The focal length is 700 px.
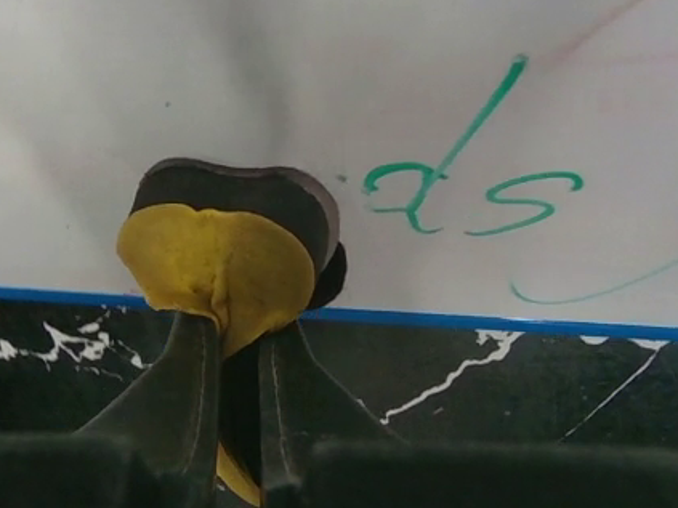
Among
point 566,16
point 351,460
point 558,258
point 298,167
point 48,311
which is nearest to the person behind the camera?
point 351,460

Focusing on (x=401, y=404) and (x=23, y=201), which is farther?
(x=401, y=404)

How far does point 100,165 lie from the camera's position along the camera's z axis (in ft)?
0.42

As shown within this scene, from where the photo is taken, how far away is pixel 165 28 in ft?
0.33

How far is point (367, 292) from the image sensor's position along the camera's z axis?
16.1 centimetres

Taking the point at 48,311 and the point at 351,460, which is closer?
the point at 351,460

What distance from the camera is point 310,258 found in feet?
0.37

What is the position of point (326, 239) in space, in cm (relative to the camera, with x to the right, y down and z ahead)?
(-0.3, -0.3, 12.0)

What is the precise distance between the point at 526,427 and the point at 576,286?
0.161 ft

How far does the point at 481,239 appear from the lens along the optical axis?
145 millimetres

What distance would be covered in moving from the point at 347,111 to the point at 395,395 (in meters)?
0.10

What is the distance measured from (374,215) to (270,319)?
0.108 feet

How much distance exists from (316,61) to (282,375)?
0.05 meters

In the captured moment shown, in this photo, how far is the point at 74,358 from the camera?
0.19m

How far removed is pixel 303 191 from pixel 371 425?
48mm

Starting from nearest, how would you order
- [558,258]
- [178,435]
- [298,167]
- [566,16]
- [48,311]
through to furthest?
[178,435] → [566,16] → [298,167] → [558,258] → [48,311]

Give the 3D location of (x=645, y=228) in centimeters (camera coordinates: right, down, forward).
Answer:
(5.9, -0.5, 14.3)

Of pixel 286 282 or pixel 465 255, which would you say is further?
pixel 465 255

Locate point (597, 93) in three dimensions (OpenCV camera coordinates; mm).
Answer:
(41, -26, 116)

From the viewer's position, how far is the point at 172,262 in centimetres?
11.4

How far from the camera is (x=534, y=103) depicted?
0.384 ft

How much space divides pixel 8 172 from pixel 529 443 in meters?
0.14

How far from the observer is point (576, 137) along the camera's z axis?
0.407 feet
